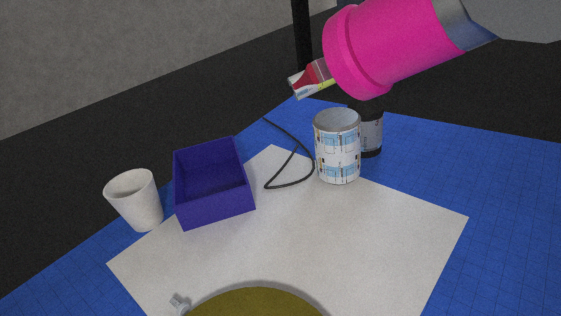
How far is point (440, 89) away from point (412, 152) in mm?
1863

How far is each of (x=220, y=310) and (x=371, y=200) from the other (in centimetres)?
26.4

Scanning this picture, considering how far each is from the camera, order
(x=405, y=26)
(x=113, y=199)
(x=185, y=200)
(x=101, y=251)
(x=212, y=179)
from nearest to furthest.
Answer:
(x=405, y=26)
(x=113, y=199)
(x=101, y=251)
(x=185, y=200)
(x=212, y=179)

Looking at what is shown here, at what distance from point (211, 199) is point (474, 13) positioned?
1.243 feet

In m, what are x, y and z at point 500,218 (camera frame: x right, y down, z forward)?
(0.295, 0.081, 0.411)

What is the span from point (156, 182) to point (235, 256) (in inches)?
56.08

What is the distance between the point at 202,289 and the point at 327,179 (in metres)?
0.249

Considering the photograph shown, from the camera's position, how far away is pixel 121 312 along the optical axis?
0.377 metres

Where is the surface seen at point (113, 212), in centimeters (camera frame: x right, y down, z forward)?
(-83.9, 27.6, 154.3)

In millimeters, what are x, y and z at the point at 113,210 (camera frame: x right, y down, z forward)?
(-851, 266, 1560)

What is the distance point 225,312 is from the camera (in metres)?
0.345

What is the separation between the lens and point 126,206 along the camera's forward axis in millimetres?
441

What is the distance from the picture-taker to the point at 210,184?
1.824ft

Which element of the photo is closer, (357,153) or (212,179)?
(357,153)

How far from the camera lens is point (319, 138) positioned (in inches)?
18.50

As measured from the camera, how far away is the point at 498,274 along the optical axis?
349 mm

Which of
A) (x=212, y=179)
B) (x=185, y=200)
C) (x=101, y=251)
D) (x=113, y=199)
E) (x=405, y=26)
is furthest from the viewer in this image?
(x=212, y=179)

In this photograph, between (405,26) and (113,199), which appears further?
(113,199)

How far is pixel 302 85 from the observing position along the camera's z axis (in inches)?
11.23

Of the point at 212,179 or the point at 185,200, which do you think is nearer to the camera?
the point at 185,200

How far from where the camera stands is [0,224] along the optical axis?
5.240ft

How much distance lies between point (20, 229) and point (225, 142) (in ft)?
5.181

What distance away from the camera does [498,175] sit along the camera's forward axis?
477mm
